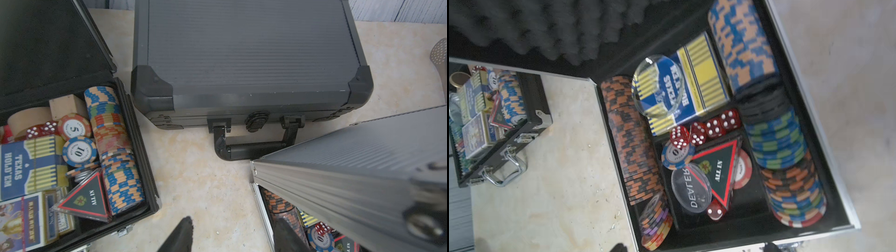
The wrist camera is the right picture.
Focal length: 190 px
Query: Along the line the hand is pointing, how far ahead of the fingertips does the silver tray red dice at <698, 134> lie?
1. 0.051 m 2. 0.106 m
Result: 2
